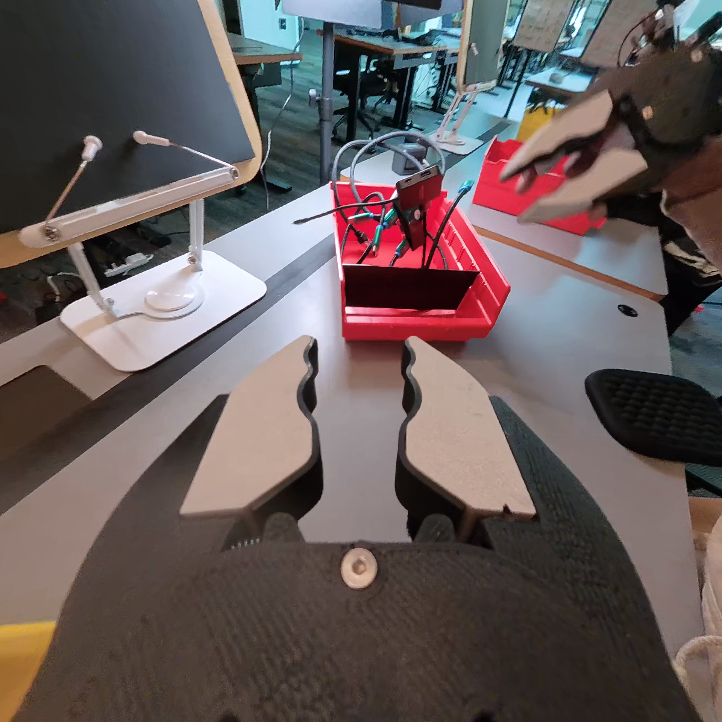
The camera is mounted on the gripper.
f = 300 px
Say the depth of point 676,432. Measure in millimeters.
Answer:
369mm
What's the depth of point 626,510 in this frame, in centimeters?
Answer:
32.1cm
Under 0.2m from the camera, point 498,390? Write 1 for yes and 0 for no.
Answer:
0
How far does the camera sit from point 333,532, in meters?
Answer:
0.277m
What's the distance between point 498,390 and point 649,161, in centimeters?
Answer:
26.1cm
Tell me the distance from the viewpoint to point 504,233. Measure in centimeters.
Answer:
67.1cm
